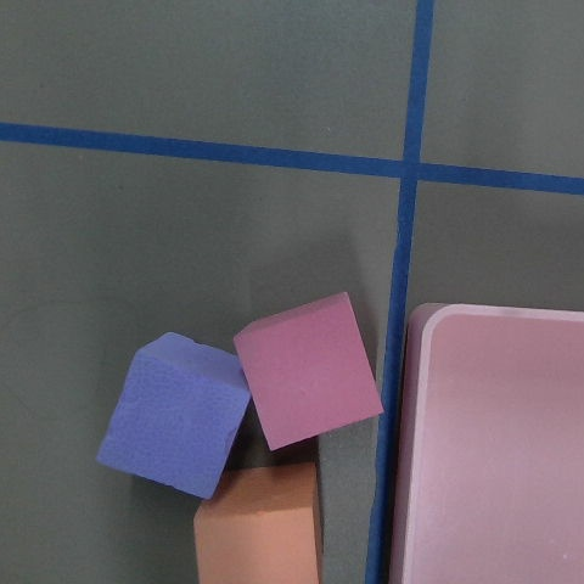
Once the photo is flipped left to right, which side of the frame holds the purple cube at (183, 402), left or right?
Right.
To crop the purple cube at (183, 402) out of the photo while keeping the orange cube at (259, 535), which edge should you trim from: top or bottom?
Top.
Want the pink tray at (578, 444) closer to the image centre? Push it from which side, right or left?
Right.
